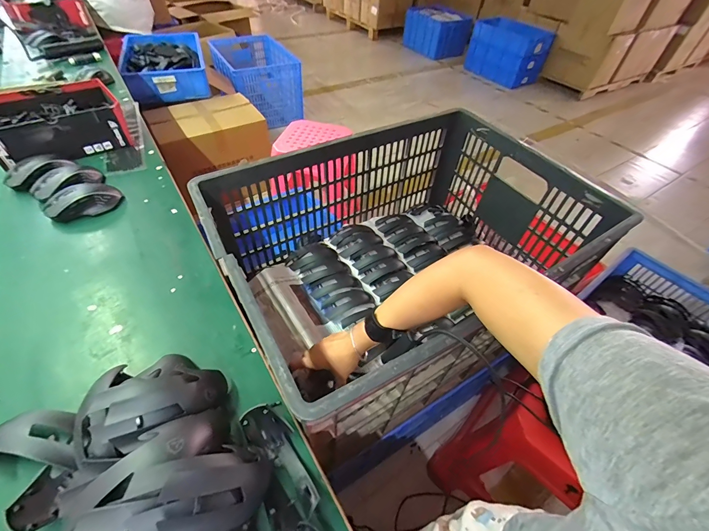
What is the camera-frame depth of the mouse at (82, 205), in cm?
61.3
